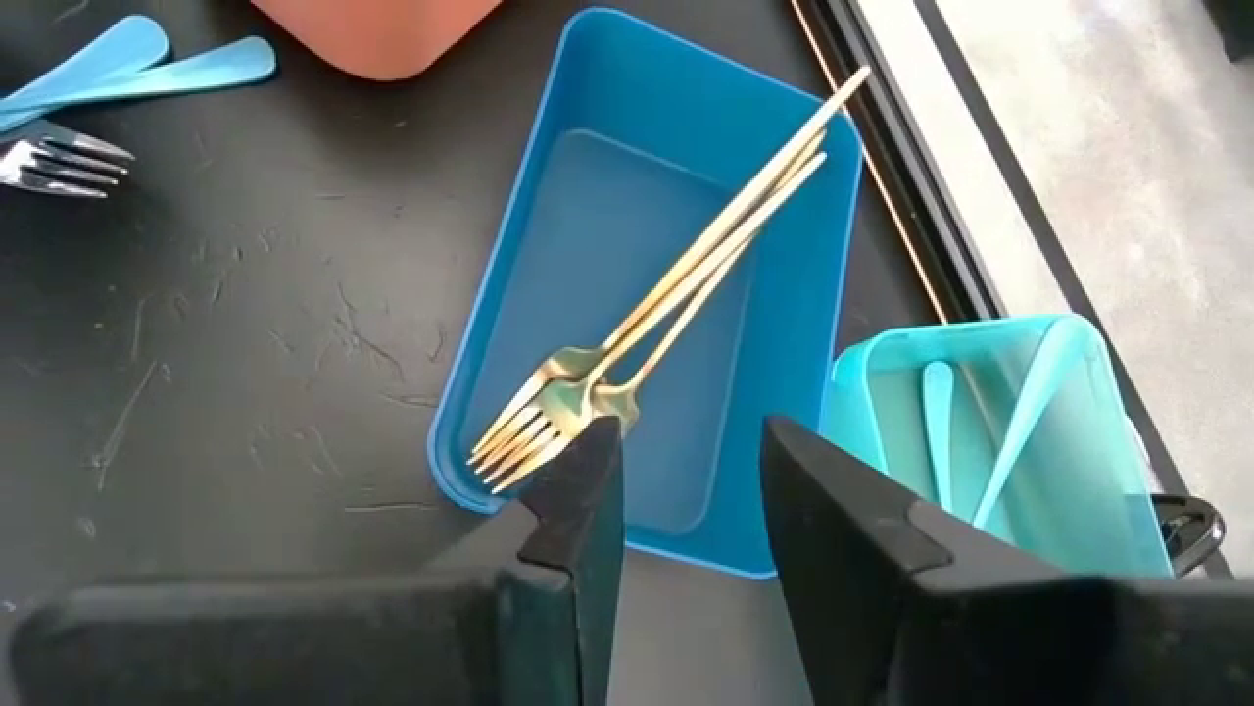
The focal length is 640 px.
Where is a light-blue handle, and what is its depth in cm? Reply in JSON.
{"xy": [128, 48], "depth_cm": 24.8}
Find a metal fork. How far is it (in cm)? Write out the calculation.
Location: (63, 163)
Edges: (55, 194), (70, 129)
Size in the image = sqrt((70 - 55)^2 + (194 - 129)^2) = 67 px
Real size ≈ 2.6 cm
Depth = focal length * real size / size in the image = 640 * 2.6 / 67 = 24.8 cm
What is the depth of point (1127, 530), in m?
0.263
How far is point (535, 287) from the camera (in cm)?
27.7
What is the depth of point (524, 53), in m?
0.302
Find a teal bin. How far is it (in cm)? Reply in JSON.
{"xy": [1072, 510], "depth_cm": 28.0}
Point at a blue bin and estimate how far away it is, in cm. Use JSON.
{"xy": [663, 124], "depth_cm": 28.8}
